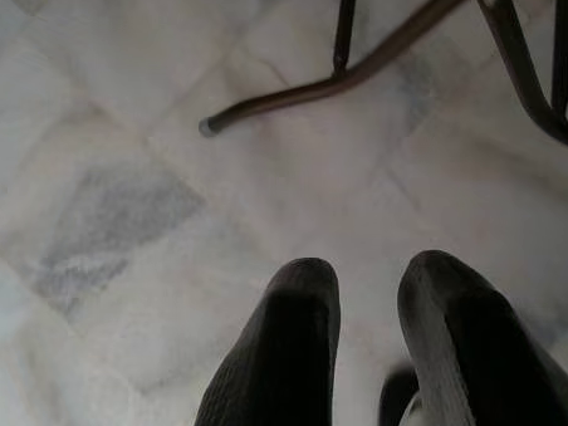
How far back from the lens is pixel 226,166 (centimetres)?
73.4 cm
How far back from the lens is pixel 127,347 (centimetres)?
70.3 cm
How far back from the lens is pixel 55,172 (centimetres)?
78.5 cm
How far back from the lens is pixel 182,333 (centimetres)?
69.3 cm
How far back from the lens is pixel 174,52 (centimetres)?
81.5 cm
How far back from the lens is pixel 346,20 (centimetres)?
60.0 cm
